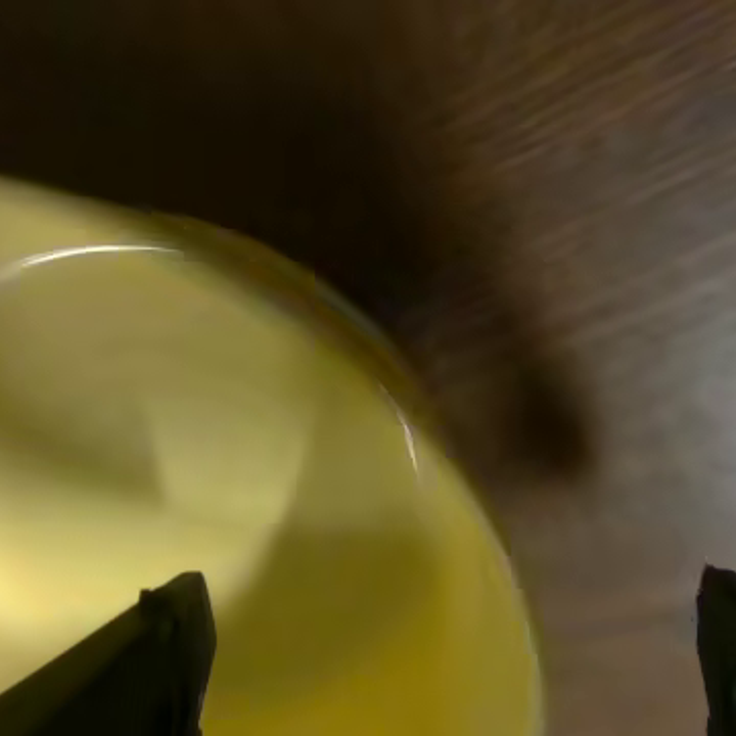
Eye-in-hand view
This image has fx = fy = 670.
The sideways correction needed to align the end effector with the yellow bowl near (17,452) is 0.07 meters left.
